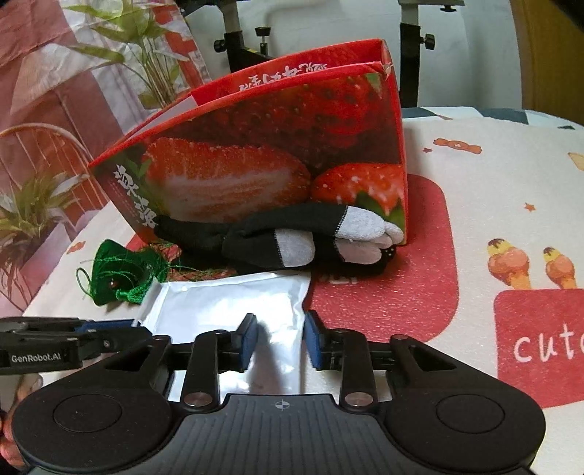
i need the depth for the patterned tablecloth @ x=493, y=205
7.0 in
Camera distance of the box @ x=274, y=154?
6.5 in
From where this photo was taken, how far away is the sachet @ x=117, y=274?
9.5 in
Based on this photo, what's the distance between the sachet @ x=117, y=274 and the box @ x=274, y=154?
7.8 in
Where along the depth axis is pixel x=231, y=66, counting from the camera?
31.5 in
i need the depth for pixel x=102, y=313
10.2 in
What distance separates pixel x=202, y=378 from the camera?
2.6 in
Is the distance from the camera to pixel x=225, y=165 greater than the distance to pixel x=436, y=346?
Yes
